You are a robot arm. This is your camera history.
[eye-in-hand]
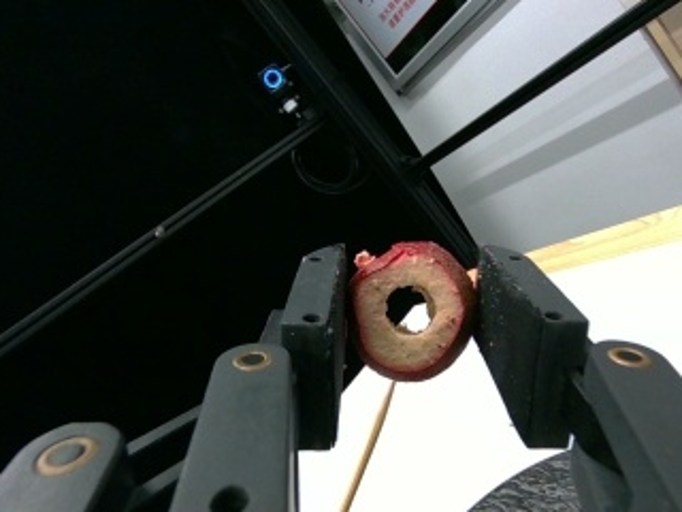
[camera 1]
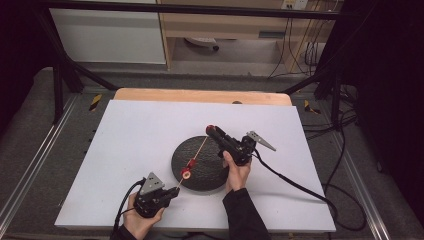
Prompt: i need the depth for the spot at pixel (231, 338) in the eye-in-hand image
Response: Close to 1.37 metres.

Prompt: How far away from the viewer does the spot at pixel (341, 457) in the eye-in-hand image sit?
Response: The depth is 0.43 metres.

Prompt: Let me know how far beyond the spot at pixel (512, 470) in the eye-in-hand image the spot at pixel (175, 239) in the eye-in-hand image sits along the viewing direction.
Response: Roughly 1.08 metres.

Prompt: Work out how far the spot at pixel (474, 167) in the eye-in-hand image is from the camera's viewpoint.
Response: 1.75 metres.

